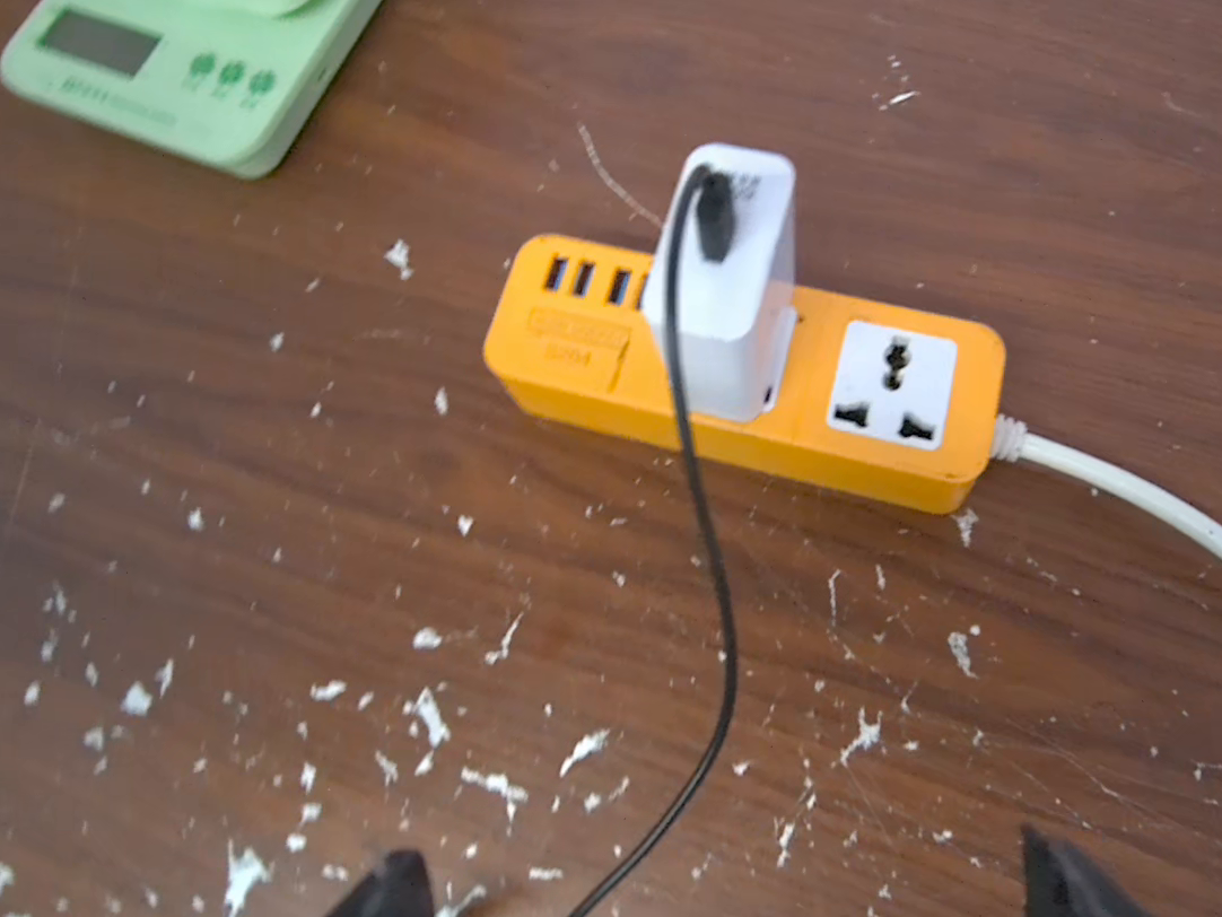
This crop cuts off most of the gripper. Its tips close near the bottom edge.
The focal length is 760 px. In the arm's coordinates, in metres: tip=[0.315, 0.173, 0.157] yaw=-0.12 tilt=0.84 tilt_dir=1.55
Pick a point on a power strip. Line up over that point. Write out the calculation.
Power strip: at (817, 453)
Spot straight below the gripper: (763, 834)
Offset right in the image ≈ 0.020 m
Offset up in the image ≈ 0.099 m
Image right, in the arm's axes = (cos(yaw), sin(yaw)) = (cos(-0.12), sin(-0.12)) = (0.993, -0.120)
Image up, in the arm's axes = (-sin(yaw), cos(yaw)) = (0.120, 0.993)
Move = offset right × image right + offset up × image up = 0.020 × (0.993, -0.120) + 0.099 × (0.120, 0.993) = (0.032, 0.096) m
New position = tip + move = (0.315, 0.173) + (0.032, 0.096) = (0.347, 0.269) m
Length of the move = √(0.032² + 0.096²) = 0.101 m
Lined up before moving (within 0.02 m)? 0.101 ≥ 0.02, so no
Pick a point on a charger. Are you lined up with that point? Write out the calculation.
Charger: at (751, 312)
Spot straight below the gripper: (763, 834)
Offset right in the image ≈ 0.004 m
Offset up in the image ≈ 0.114 m
Image right, in the arm's axes = (cos(yaw), sin(yaw)) = (cos(-0.12), sin(-0.12)) = (0.993, -0.120)
Image up, in the arm's axes = (-sin(yaw), cos(yaw)) = (0.120, 0.993)
Move = offset right × image right + offset up × image up = 0.004 × (0.993, -0.120) + 0.114 × (0.120, 0.993) = (0.018, 0.113) m
New position = tip + move = (0.315, 0.173) + (0.018, 0.113) = (0.333, 0.286) m
Length of the move = √(0.018² + 0.113²) = 0.114 m
Lined up (within 0.02 m)? 0.114 ≥ 0.02, so no
